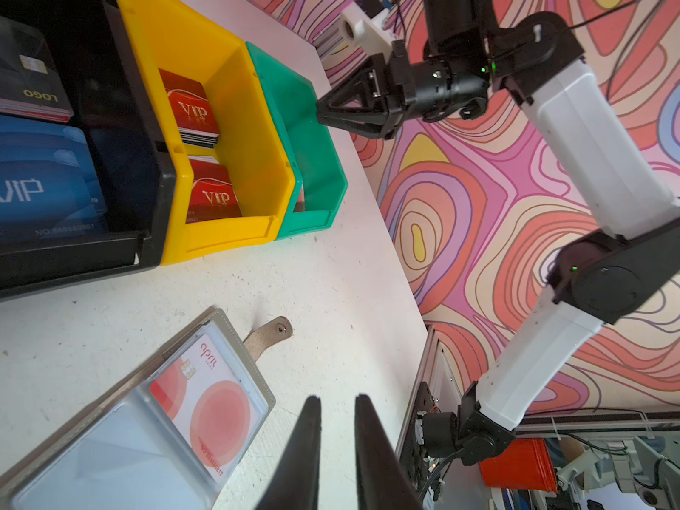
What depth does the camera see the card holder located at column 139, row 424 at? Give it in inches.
around 7in
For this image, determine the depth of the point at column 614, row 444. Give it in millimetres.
around 666mm
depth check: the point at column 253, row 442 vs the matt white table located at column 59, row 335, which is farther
the point at column 253, row 442
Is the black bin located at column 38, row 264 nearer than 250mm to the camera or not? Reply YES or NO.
YES
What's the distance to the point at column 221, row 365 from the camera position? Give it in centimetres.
around 23cm
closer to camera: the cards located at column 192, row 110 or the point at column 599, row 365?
the cards located at column 192, row 110
